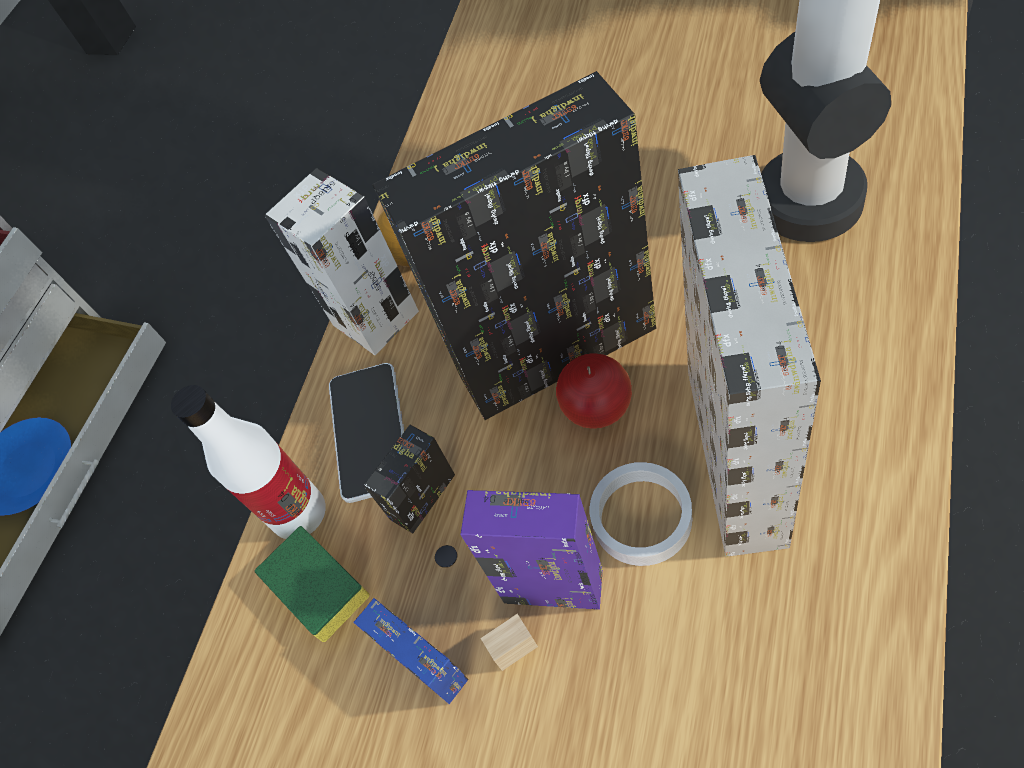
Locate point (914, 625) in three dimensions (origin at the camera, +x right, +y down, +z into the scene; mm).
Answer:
(337, 202, 778)

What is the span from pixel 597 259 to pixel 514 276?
8.5cm

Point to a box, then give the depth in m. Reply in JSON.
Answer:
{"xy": [534, 547], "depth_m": 0.713}

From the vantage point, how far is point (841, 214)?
96.2cm

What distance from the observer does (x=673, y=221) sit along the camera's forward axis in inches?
41.03

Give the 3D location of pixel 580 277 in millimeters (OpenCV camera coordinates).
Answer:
(62, -97, 846)

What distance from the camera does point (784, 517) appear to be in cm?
76.7

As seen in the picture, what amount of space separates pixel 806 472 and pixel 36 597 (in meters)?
1.669

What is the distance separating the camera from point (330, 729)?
2.707 feet

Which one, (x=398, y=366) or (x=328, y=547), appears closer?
(x=328, y=547)

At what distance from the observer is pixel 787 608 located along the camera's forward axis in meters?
0.804

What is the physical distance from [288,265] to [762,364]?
1.816 metres

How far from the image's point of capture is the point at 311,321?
2.143m

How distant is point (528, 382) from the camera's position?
93.9 cm

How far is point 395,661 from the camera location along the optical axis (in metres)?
0.845

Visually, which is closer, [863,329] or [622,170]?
[622,170]

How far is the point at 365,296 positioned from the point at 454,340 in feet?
0.560

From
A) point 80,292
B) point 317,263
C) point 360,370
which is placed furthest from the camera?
point 80,292
